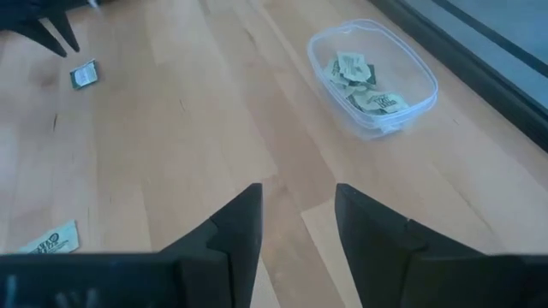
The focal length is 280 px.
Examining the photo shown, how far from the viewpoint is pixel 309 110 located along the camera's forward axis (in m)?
0.32

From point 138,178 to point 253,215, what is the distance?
259 mm

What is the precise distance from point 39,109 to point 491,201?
0.54 metres

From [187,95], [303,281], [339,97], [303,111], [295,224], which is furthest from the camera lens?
[187,95]

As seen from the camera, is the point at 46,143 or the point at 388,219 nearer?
the point at 388,219

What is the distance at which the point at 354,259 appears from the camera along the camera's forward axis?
88 millimetres

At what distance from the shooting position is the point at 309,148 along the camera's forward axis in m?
0.29

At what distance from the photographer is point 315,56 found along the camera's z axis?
0.34 metres

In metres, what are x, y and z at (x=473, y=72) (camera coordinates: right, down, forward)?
(0.219, -0.091, 0.302)

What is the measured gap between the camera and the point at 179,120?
13.09 inches

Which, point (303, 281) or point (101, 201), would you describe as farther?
point (101, 201)

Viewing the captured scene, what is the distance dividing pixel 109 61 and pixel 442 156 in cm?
45.8

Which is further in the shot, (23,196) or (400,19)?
(400,19)

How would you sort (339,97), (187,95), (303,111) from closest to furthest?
(339,97) → (303,111) → (187,95)

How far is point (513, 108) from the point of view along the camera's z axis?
27.6cm

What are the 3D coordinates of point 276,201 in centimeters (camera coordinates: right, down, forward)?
(0.2, 4.4, 26.4)

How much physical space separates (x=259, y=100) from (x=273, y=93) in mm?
20

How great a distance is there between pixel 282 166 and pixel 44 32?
34.2 cm

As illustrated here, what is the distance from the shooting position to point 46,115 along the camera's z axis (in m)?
0.36

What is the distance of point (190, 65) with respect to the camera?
385 millimetres

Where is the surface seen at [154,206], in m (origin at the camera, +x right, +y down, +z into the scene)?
(-0.119, 0.052, 0.275)

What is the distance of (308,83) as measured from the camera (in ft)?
1.12

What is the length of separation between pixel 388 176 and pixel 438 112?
10.0cm
